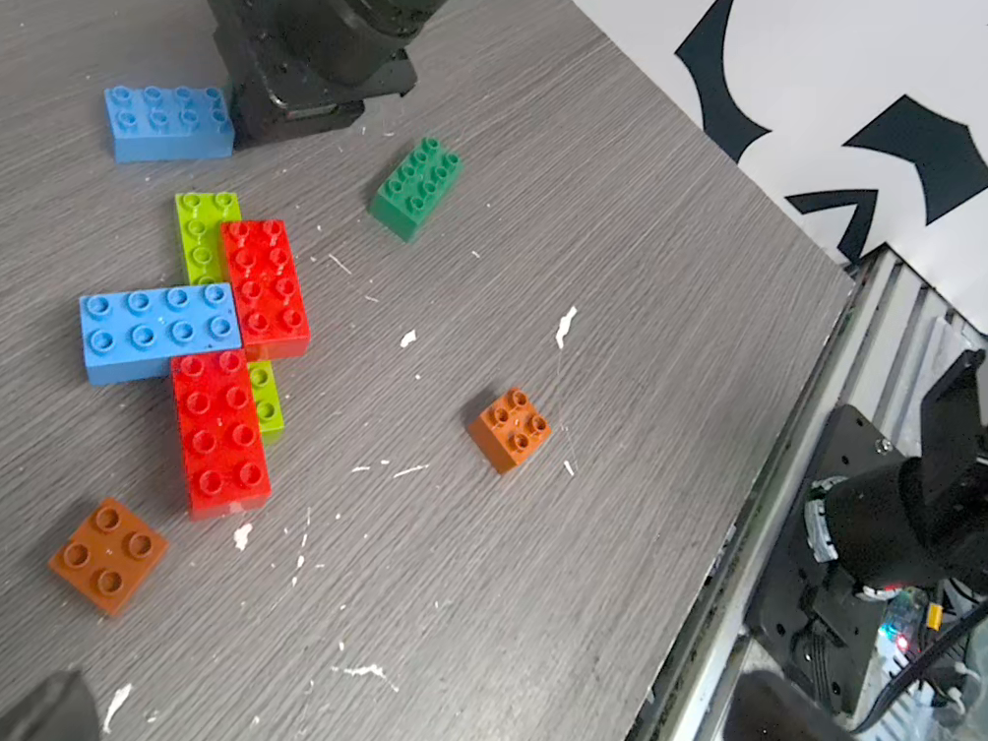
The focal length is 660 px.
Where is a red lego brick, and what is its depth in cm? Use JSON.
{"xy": [220, 439], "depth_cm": 27.5}
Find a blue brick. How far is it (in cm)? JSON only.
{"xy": [142, 328], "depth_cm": 28.3}
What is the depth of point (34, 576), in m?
0.263
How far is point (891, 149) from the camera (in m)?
0.576
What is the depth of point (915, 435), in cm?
50.2
